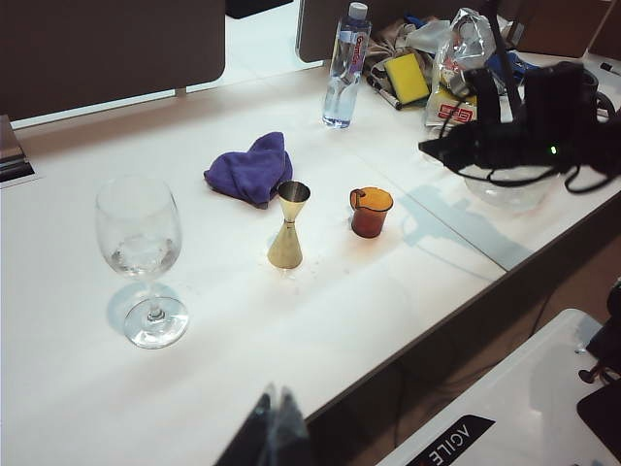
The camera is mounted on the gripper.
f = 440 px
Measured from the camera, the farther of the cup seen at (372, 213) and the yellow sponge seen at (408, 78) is the yellow sponge.
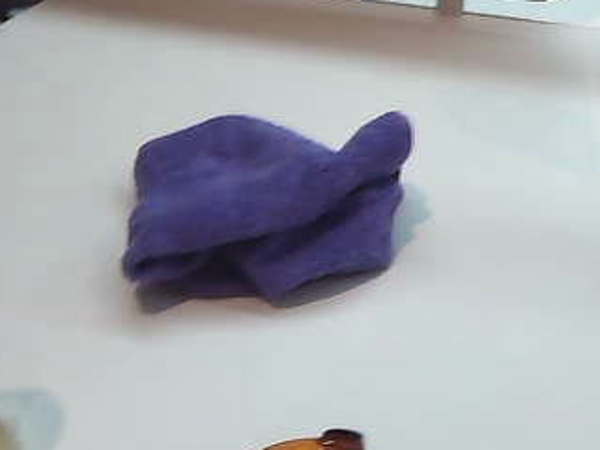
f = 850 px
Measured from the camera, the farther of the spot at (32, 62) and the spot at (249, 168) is the spot at (32, 62).
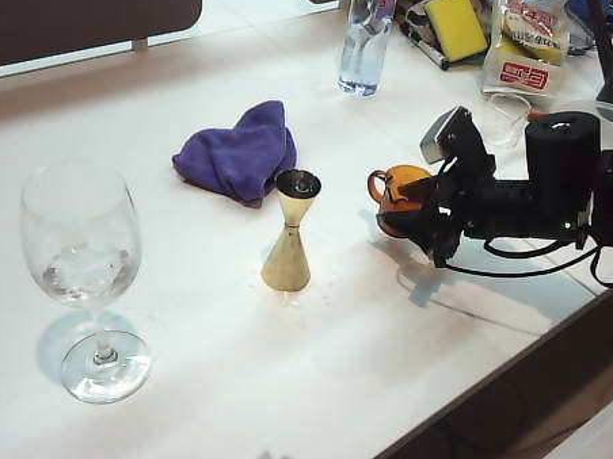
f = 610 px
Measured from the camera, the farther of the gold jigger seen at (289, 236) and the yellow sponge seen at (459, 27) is the yellow sponge.
